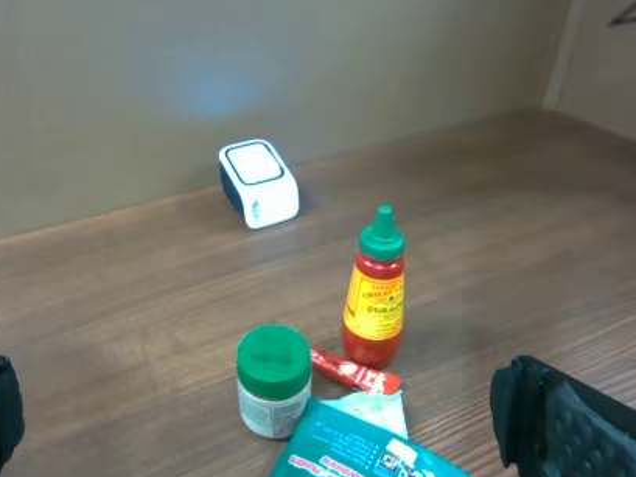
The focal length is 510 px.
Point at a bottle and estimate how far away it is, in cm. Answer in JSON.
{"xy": [375, 300], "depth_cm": 47.1}
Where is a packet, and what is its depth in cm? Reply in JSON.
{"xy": [341, 449], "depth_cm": 39.4}
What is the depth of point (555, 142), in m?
0.951
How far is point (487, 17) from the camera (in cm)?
93.7
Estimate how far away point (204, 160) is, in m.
0.825
